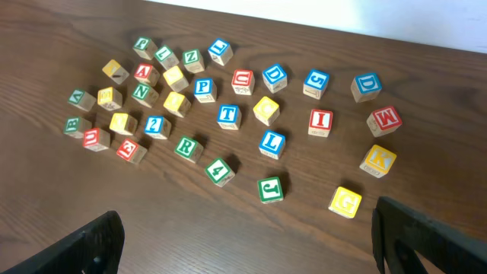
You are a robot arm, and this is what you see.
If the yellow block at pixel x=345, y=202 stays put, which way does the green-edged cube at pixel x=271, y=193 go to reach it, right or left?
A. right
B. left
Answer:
A.
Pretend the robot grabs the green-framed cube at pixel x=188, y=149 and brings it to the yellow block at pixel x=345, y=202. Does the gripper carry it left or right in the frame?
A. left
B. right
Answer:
B.
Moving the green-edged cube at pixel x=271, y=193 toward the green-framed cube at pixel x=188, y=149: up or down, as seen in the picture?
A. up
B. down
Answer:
A.
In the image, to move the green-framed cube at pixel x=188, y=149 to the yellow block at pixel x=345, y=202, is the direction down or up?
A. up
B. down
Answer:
B.
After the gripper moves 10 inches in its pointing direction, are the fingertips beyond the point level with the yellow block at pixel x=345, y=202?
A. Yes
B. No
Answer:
A.
